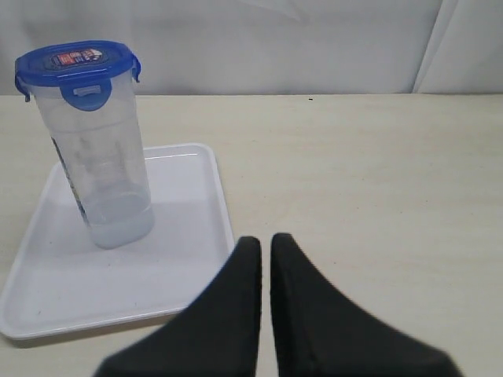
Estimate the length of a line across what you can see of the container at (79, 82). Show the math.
Actual span ≈ 18.9 cm
Edges: (62, 44), (152, 225)
Span in the image = √((152 − 62)² + (225 − 44)²) = 202 px
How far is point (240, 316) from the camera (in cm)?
7.0
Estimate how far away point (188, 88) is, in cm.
70.6
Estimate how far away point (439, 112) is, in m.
0.653
